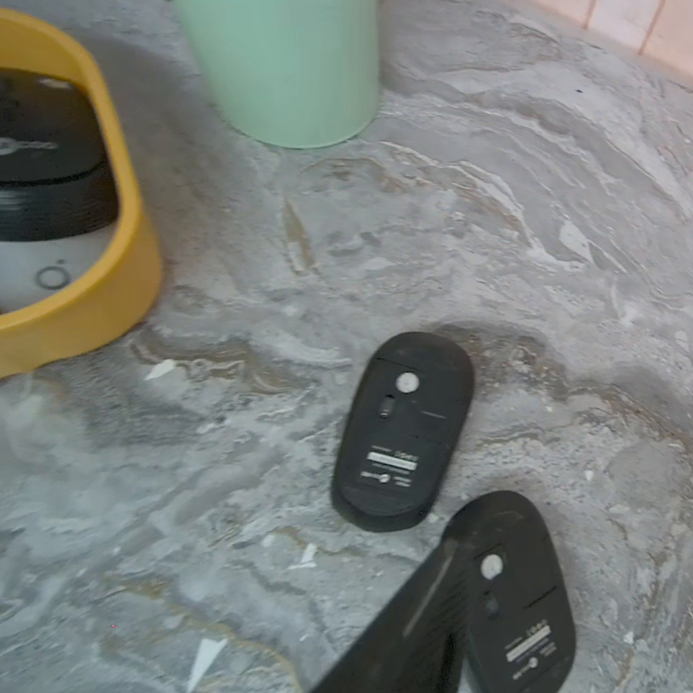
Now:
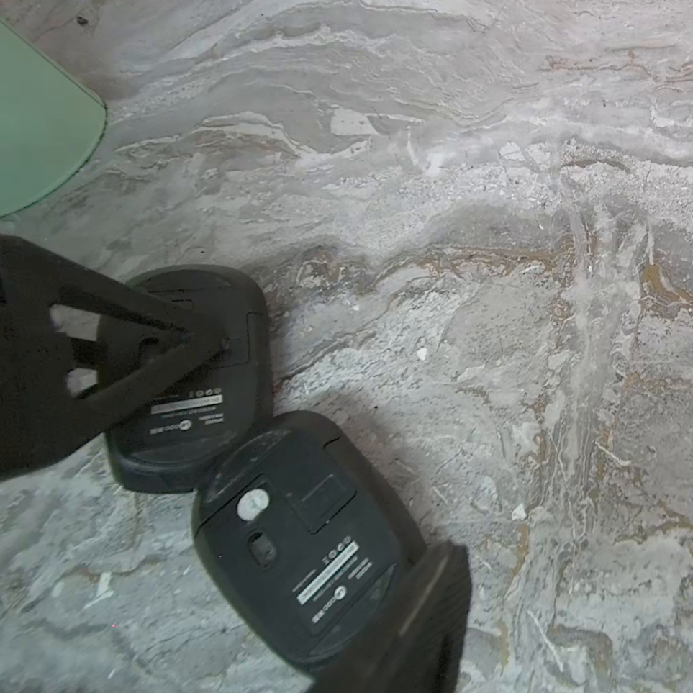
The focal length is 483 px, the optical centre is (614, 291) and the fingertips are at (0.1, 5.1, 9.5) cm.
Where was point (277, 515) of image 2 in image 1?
[505, 582]
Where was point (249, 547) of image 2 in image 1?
[481, 600]
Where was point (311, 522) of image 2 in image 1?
[524, 598]
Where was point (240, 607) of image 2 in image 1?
[471, 646]
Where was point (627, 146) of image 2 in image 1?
out of view
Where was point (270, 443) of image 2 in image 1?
[511, 521]
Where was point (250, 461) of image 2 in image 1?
[495, 530]
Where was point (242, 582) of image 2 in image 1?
[474, 626]
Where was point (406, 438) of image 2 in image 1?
[565, 540]
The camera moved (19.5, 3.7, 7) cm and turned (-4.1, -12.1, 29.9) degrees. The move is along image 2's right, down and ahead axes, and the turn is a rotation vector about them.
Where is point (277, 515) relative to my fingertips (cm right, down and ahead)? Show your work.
Same point in image 1: (505, 582)
Lens distortion: small
Without the rotation = (505, 582) rotated by (4.1, 12.1, -29.9) degrees = (751, 529)
Disparity in x = 751 - 277 = 474 px
Pixels from centre = 751 - 614 = 137 px
Depth = (focal length * move right - pixels from centre * move ahead) / disparity = (483 * 19.5 - 137 * 7) / 474 = (9418.5 - 959) / 474 = 8459.5 / 474 = 17.8 cm
Right of the camera ≈ -12.4 cm
Down from the camera ≈ 7.7 cm
Offset = (right, down, depth) - fingertips = (-12.4, 7.7, 17.8) - (0.1, 5.1, 9.5) = (-12.5, 2.6, 8.3) cm
Between the fingers? no
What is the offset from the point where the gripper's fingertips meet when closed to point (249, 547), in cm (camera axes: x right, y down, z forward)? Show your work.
Same point in image 1: (481, 600)
Lens distortion: small
Without the rotation = (481, 600) rotated by (4.1, 12.1, -29.9) degrees = (739, 553)
Disparity in x = 739 - 249 = 490 px
Pixels from centre = 739 - 614 = 125 px
Depth = (focal length * move right - pixels from centre * move ahead) / disparity = (483 * 19.5 - 125 * 7) / 490 = (9418.5 - 875) / 490 = 8543.5 / 490 = 17.4 cm
Right of the camera ≈ -13.1 cm
Down from the camera ≈ 8.7 cm
Offset = (right, down, depth) - fingertips = (-13.1, 8.7, 17.4) - (0.1, 5.1, 9.5) = (-13.2, 3.6, 7.9) cm
Between the fingers? no
